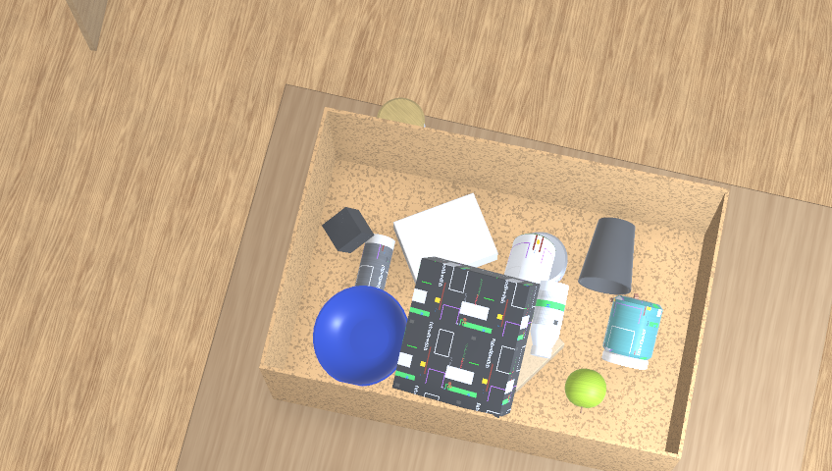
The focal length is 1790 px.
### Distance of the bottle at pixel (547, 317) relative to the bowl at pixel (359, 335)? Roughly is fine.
Approx. 0.3m

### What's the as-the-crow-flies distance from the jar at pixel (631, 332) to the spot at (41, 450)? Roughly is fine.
Approx. 1.5m

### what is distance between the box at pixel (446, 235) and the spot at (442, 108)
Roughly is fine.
Approx. 1.1m

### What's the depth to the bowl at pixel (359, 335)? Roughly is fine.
Approx. 2.7m

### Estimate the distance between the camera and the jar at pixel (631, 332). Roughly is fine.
Approx. 2.7m

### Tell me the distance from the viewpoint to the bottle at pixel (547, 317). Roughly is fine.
Approx. 2.6m

